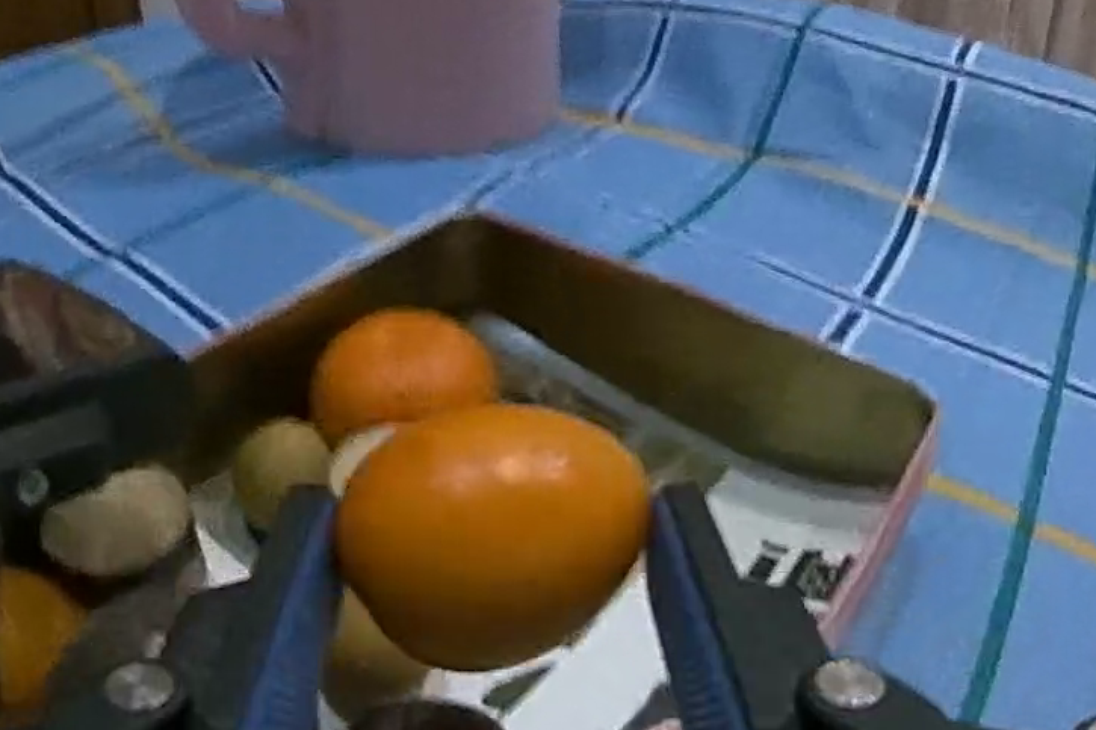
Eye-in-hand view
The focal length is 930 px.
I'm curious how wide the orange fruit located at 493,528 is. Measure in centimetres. 3.8 centimetres.
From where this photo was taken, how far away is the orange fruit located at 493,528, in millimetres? 106 millimetres.
